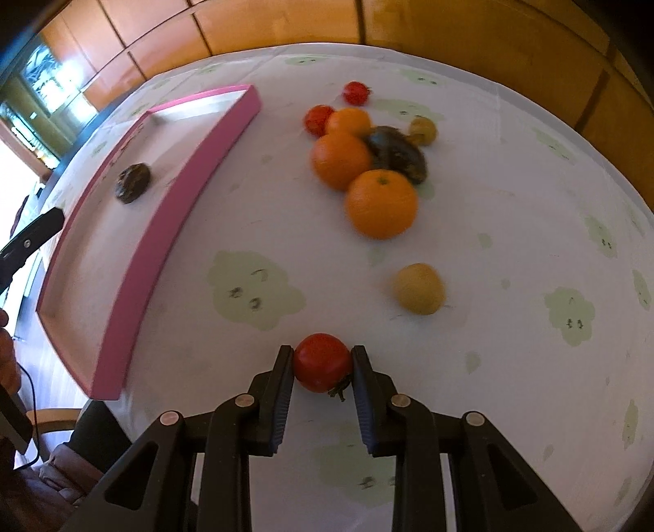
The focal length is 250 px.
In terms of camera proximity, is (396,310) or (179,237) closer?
(396,310)

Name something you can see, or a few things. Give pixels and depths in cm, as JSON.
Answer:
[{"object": "red tomato", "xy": [323, 362], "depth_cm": 10.4}, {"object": "tray", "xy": [162, 228], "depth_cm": 14.6}, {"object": "blackish-purple fruit", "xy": [398, 153], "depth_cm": 13.0}]

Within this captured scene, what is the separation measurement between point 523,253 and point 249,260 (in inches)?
7.37

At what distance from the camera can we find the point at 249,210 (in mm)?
166

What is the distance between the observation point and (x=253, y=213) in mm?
164

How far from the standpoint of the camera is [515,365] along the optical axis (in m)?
0.112

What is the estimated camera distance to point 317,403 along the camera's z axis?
0.121m

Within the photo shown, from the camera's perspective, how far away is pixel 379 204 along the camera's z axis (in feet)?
0.402

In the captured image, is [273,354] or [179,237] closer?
[273,354]

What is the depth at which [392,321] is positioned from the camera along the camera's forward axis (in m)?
0.131

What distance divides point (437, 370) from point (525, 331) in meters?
0.067

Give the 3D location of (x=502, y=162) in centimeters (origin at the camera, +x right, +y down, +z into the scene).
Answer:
(15.8, -10.8, 15.8)

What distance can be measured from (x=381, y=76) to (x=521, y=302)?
278mm

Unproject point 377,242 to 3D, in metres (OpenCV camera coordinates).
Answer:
(0.033, -0.026, 0.147)

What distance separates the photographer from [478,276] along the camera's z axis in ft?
0.435

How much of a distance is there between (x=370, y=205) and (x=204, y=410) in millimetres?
150

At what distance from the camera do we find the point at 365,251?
0.146 meters
